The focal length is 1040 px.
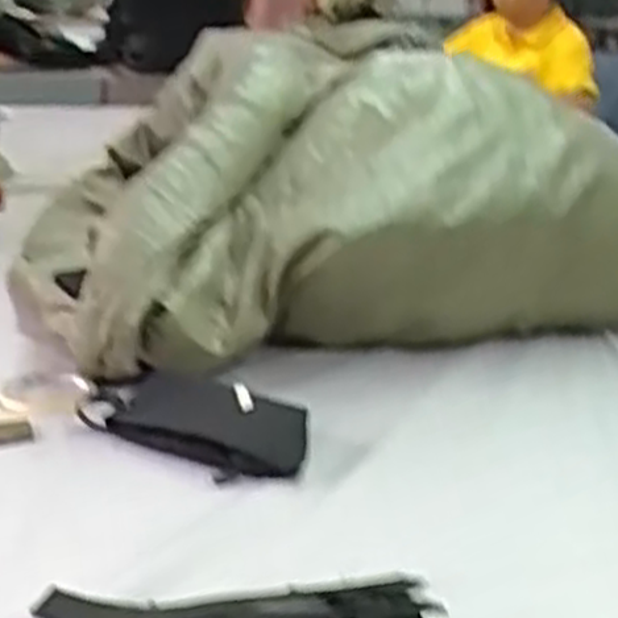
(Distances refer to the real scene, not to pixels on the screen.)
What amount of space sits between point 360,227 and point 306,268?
7.0 cm

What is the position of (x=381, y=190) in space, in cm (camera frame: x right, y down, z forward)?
(7.8, -12.7, 112.3)

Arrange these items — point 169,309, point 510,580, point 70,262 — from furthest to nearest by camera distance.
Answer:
point 70,262, point 169,309, point 510,580

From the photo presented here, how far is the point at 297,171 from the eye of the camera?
1193 millimetres

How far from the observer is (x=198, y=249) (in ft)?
3.460

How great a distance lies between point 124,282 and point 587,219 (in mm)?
556

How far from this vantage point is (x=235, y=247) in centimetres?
113.6

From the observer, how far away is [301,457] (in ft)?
3.014

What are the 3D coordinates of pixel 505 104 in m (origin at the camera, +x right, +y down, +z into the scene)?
(0.224, -0.233, 1.198)

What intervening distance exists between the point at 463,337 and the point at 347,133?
0.279 metres

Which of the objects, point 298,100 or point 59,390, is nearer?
point 59,390

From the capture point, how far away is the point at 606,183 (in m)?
1.228

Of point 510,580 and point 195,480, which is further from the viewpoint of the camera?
point 195,480

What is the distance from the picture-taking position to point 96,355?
1.010 metres

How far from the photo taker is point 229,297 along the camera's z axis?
3.603 feet

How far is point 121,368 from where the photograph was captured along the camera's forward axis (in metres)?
1.018

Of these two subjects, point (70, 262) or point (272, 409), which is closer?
point (272, 409)

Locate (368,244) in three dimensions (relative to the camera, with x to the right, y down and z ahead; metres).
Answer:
(0.061, -0.067, 1.076)

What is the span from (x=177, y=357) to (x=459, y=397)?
281mm

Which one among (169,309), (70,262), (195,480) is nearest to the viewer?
(195,480)

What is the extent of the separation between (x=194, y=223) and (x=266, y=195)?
152 mm

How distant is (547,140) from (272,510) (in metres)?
0.579

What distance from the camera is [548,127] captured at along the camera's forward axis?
118.9 cm
